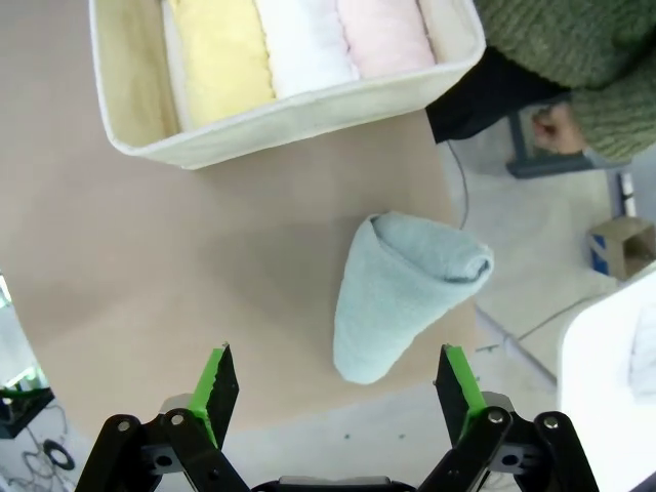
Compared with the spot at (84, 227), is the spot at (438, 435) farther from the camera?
yes
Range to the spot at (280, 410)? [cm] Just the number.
42.9
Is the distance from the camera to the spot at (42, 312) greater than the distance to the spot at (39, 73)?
yes
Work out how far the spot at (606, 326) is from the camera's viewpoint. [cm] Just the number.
44.0
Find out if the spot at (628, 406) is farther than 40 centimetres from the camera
yes
